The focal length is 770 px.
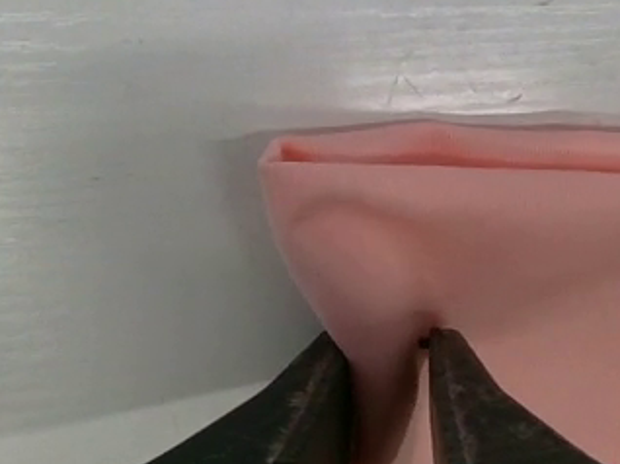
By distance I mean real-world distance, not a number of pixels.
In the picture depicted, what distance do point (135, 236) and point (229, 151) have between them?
0.071 ft

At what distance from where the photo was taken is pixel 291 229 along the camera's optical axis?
13.2cm

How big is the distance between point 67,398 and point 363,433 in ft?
0.187

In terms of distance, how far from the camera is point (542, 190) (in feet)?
0.441

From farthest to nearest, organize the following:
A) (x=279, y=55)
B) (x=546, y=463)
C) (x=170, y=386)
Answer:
(x=170, y=386) > (x=279, y=55) > (x=546, y=463)

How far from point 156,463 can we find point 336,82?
0.221 ft

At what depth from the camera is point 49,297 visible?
136 millimetres

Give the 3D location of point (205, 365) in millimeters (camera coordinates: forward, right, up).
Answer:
(147, -19, -25)

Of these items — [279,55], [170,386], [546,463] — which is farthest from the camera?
[170,386]

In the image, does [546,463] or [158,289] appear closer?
[546,463]

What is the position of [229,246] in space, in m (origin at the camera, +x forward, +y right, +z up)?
(0.137, -0.014, -0.003)

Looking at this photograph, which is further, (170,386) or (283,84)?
(170,386)

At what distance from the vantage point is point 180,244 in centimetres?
13.5

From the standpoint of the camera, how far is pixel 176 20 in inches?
4.66

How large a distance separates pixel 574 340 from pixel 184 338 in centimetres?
8.0

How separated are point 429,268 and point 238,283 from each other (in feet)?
0.115

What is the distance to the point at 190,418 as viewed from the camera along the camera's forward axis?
15.2 cm

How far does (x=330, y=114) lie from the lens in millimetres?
128

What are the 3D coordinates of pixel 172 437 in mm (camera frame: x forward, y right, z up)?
(154, -27, -41)

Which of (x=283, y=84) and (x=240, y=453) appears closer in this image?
(x=240, y=453)

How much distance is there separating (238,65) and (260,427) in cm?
5.7

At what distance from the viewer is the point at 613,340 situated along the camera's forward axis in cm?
15.7

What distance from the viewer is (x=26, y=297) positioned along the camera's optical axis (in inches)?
5.33
